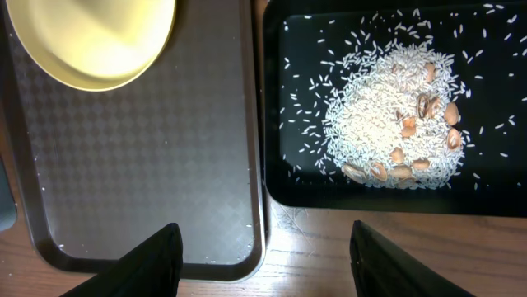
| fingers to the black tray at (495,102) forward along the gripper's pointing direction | 16 centimetres |
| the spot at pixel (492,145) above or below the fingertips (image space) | above |
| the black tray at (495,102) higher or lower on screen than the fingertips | higher |
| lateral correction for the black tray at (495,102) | right |
